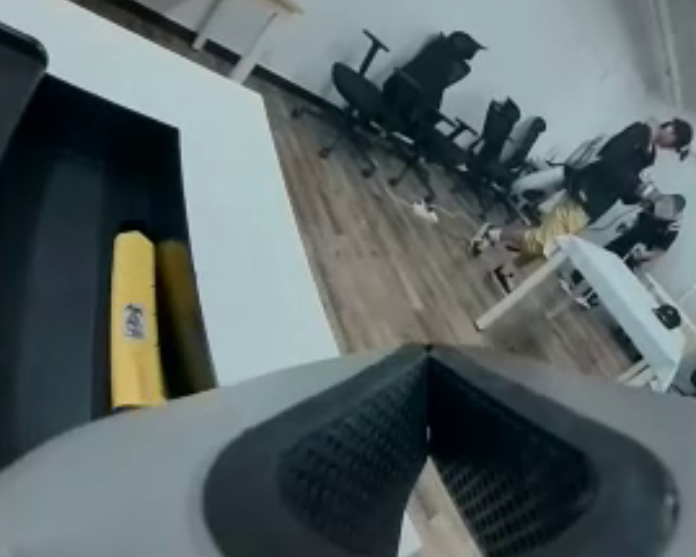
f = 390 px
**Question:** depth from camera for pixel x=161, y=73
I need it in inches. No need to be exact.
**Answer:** Close to 17 in.

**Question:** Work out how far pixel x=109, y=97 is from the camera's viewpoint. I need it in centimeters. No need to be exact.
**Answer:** Roughly 34 cm.

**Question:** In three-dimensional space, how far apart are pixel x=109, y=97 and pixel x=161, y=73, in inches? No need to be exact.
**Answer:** 4 in or so.

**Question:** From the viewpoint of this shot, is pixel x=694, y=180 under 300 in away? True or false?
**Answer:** True

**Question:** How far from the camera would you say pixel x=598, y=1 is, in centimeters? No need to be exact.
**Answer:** I'd estimate 239 cm.

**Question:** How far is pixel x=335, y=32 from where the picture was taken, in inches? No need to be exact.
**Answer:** 86 in, roughly.

